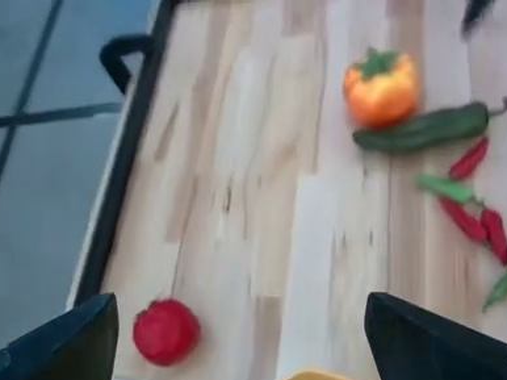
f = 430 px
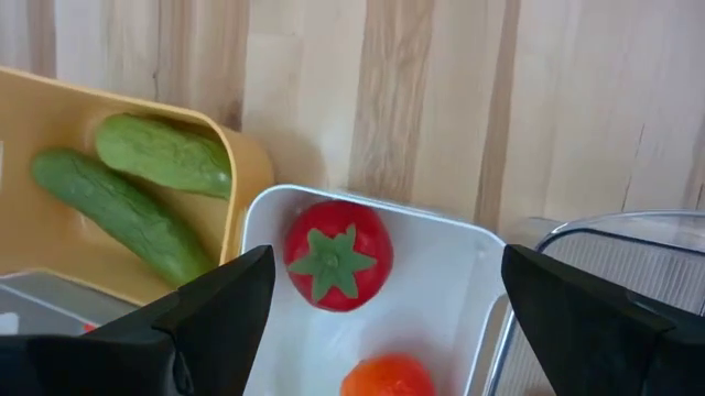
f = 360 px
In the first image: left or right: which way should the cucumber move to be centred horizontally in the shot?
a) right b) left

b) left

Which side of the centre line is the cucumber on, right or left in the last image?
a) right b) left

b) left

